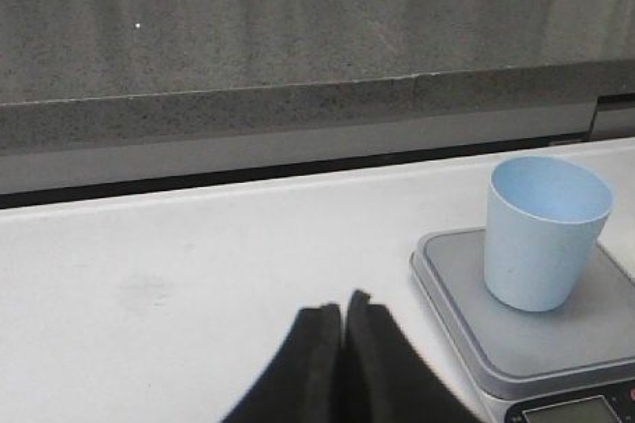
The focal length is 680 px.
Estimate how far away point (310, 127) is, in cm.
62.4
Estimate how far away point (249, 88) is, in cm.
57.2
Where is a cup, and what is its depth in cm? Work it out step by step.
Location: (550, 205)
Opposite edges: (506, 304), (563, 160)
Size in the image = √((563 - 506)² + (304 - 160)²) = 155 px
Physical size ≈ 10.1 cm
Depth = focal length × physical size / size in the image = 680 × 10.1 / 155 = 44.3 cm
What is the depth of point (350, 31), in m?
0.693
